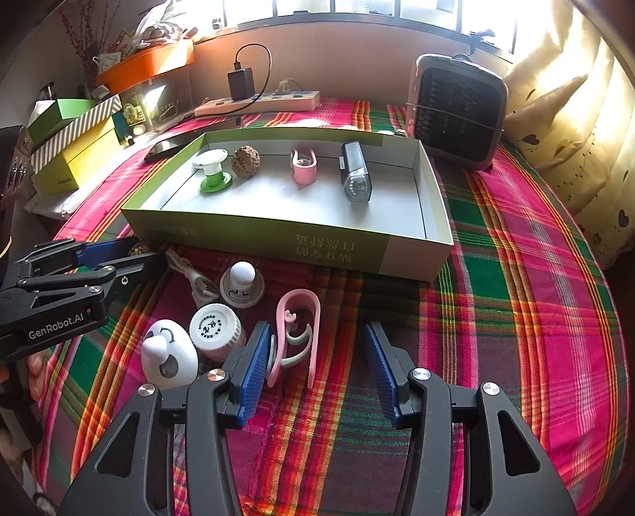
Which object has the greater depth, pixel 369,168 or pixel 358,243? pixel 369,168
Which object has the greater depth, pixel 347,301 or pixel 253,110? pixel 253,110
Which object has the greater depth, pixel 110,213 or pixel 201,266? pixel 110,213
How much distance separates the camera from pixel 140,260, in centimetres? 13.0
